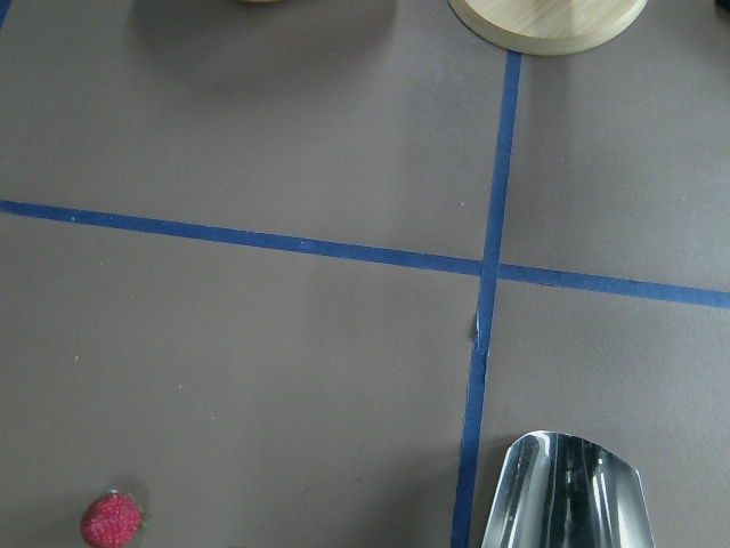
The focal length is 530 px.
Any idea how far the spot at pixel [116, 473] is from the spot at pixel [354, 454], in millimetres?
149 mm
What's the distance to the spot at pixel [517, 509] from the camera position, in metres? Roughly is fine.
0.29 m
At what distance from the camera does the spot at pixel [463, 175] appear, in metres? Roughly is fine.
0.35 m
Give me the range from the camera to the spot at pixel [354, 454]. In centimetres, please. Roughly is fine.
32 cm
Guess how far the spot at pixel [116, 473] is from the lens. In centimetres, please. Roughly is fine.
33 cm
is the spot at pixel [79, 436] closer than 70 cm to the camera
Yes
